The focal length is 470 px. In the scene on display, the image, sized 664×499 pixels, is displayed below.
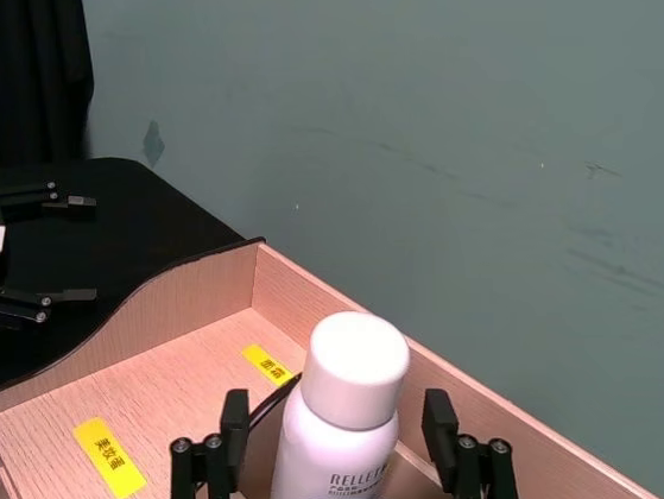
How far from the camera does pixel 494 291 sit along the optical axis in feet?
1.285

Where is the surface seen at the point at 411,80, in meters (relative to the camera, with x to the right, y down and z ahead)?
(0.067, -0.142, 0.397)

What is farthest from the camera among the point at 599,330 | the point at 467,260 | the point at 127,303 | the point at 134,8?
the point at 134,8

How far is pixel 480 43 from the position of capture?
35.0 cm

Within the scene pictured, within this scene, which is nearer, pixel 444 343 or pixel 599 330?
pixel 599 330

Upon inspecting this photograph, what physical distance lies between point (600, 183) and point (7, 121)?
92.5cm

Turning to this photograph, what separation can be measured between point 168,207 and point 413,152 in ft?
1.279

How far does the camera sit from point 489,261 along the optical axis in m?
0.388

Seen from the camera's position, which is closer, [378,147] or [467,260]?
[467,260]

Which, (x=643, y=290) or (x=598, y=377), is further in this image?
(x=598, y=377)

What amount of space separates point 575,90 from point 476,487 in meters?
0.283

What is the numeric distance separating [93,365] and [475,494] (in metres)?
0.220

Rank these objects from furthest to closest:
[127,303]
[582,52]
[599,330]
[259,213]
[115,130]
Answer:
[115,130] → [259,213] → [599,330] → [582,52] → [127,303]

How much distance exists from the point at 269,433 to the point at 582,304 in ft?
0.831

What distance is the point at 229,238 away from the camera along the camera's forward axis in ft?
1.997

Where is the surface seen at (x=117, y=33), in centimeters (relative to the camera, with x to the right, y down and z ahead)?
(-34.6, -34.7, 73.9)

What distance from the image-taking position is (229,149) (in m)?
0.603

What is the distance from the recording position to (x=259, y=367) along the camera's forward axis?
11.40 inches

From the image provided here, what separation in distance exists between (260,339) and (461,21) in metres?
0.277

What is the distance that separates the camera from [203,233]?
609 millimetres

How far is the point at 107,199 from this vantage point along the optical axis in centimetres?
64.6

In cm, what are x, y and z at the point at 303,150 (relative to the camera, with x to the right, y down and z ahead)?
(-3.1, -10.7, 50.8)

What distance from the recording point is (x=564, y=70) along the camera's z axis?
317 millimetres
